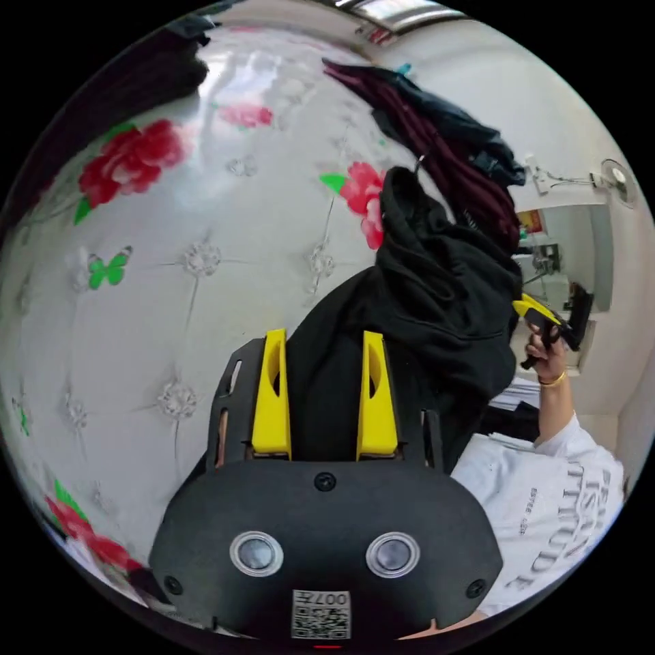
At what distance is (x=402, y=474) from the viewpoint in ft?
0.152
